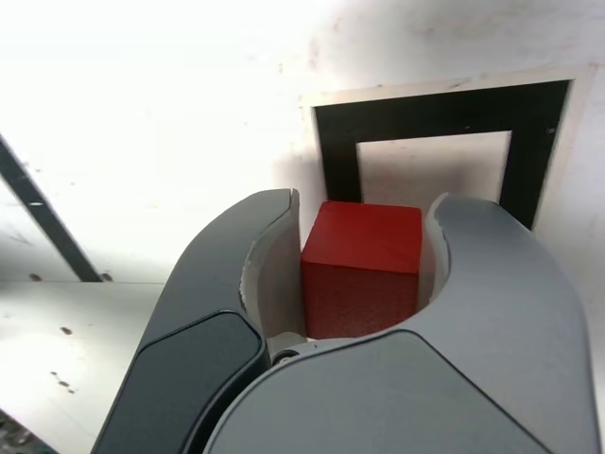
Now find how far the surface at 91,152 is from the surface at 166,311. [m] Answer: 0.153
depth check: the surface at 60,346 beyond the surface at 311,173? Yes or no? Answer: Yes.
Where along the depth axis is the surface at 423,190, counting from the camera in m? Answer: 0.172
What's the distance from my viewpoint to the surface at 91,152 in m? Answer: 0.192
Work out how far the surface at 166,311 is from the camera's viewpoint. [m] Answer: 0.076
